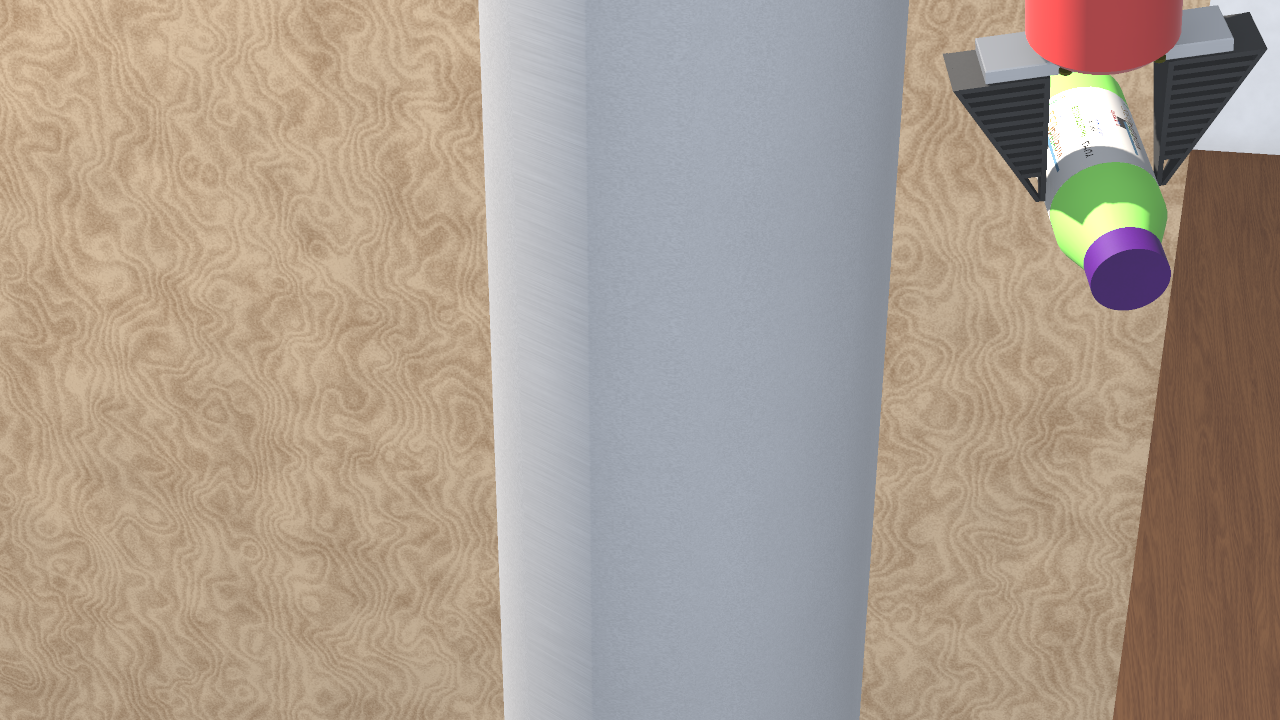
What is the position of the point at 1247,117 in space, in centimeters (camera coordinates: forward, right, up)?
(357.6, 105.3, 42.0)

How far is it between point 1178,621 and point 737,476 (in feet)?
7.426

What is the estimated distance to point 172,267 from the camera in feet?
3.412

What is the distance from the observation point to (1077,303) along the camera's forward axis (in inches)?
37.45

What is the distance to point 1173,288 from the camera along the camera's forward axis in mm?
3208

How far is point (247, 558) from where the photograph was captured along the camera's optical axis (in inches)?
44.54

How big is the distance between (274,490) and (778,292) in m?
0.792

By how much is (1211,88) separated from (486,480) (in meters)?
0.452

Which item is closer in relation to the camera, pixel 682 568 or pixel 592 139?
pixel 592 139

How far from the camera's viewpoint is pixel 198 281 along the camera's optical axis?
104.1 cm

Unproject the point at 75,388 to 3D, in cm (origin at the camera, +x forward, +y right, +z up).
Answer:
(109.3, -29.9, -1.5)

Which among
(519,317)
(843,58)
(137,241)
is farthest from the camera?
(137,241)

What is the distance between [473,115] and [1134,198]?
32.6cm

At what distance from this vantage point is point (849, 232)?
13.79 inches

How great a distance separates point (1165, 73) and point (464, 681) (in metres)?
0.559

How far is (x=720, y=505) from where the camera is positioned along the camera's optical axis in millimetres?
365

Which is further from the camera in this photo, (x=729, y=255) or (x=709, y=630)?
(x=709, y=630)

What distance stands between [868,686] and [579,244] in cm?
78.3

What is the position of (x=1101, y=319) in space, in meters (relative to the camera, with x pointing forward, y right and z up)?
(0.953, 0.213, 0.019)

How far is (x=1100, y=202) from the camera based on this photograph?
2.554 ft

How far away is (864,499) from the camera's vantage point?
1.277 ft

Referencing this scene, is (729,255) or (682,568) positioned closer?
(729,255)

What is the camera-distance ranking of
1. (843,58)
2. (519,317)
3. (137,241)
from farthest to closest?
(137,241) > (519,317) > (843,58)
